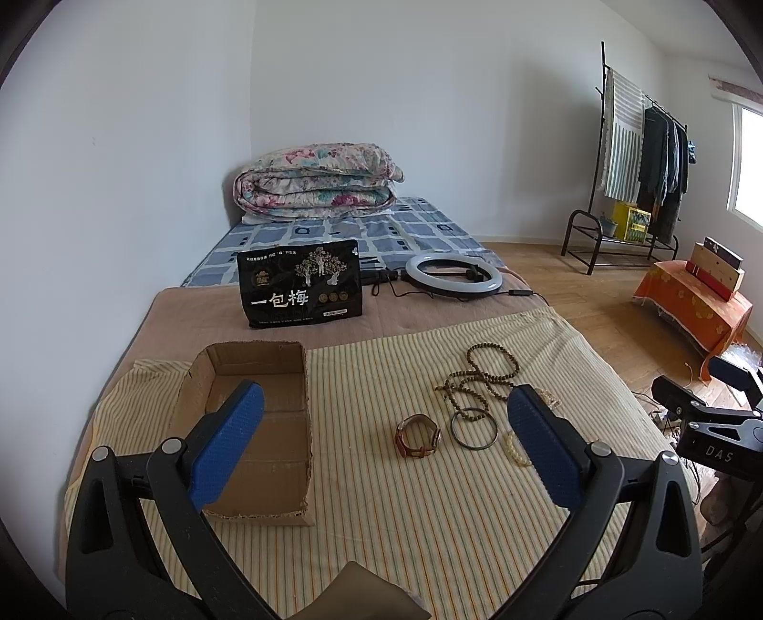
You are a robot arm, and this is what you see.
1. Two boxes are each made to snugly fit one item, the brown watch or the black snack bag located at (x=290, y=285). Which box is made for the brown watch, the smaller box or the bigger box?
the smaller box
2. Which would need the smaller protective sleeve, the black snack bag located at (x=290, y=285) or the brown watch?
the brown watch
